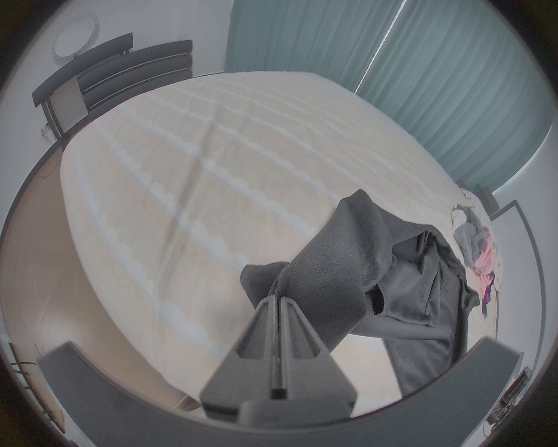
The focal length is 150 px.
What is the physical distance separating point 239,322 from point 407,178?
1.639ft

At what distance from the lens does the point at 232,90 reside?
12.74 inches

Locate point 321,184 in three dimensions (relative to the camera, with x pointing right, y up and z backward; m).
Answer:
(0.065, 0.060, -0.220)

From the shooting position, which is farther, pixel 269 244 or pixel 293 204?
pixel 293 204

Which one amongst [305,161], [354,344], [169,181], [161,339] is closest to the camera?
[161,339]

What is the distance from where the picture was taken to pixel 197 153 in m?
0.188

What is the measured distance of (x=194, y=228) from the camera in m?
0.144

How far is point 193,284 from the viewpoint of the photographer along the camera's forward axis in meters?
0.121

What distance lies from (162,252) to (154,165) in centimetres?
12.7

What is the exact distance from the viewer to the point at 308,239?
0.565 ft

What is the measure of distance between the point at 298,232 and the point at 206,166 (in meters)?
0.148

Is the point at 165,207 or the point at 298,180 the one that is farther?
the point at 298,180

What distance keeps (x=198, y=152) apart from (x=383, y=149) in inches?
19.21

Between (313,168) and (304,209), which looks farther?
(313,168)

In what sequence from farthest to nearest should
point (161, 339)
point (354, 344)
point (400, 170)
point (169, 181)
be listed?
point (400, 170), point (169, 181), point (354, 344), point (161, 339)

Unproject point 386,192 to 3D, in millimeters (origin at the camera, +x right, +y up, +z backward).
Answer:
(218, 62, -261)

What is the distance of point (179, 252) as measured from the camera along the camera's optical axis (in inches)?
5.09

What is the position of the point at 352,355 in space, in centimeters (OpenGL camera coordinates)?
(8.1, -14.4, -12.1)

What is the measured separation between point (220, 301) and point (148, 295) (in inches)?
2.76

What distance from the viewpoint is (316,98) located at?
0.436 metres

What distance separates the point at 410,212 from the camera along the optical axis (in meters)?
0.259

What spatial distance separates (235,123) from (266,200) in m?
0.180

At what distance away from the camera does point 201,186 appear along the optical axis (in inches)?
6.62
